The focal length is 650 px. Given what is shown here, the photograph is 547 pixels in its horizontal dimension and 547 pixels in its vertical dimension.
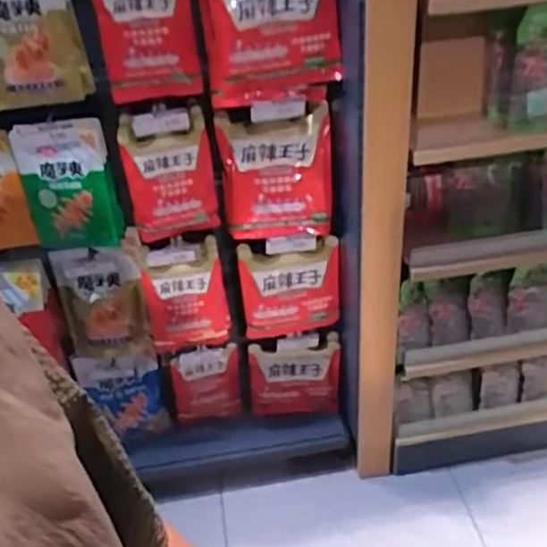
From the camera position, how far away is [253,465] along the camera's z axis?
5.950ft

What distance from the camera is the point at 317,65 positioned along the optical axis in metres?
1.340

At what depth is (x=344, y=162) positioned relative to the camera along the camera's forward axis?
1444 millimetres

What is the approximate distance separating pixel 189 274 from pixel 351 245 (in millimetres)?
394

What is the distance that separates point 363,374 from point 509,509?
0.543 meters

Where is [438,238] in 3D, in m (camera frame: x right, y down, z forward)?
(0.360, -0.077, 1.425)

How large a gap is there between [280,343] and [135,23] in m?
0.834

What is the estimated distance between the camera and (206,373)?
1.778 metres

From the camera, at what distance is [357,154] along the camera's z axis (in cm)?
138.0

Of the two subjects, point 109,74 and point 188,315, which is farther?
point 188,315

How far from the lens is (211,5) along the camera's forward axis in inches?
50.10

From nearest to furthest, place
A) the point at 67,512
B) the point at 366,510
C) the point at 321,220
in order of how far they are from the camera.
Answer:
1. the point at 67,512
2. the point at 321,220
3. the point at 366,510

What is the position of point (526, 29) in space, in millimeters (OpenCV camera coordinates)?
(476, -459, 1221)

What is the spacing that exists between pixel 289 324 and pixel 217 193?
0.375 metres

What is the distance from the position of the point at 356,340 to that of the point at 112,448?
1342 millimetres

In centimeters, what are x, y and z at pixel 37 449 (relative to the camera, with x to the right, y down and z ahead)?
(-9.7, 7.2, 26.9)

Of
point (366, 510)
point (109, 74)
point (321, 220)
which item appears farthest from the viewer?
point (366, 510)

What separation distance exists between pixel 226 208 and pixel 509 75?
67.5 cm

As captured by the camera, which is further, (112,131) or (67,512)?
(112,131)

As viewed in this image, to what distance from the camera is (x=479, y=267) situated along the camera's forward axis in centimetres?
146.8

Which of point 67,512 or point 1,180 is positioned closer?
point 67,512

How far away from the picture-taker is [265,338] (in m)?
1.671

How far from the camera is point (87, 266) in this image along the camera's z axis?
1.454 meters
